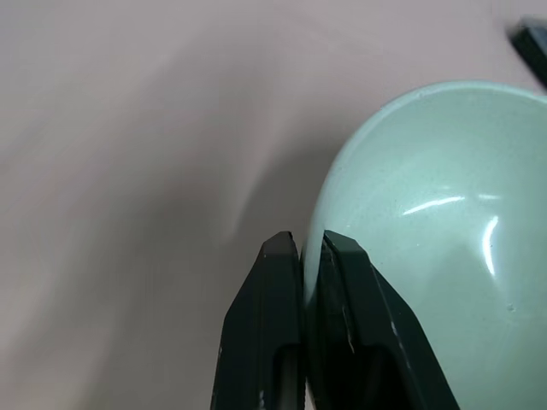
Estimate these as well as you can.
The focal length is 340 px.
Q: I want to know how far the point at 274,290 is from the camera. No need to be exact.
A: Roughly 7cm.
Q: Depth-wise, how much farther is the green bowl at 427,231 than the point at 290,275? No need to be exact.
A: Roughly 6cm.
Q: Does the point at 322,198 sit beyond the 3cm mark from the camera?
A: Yep.
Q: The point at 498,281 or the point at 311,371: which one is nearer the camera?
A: The point at 311,371.
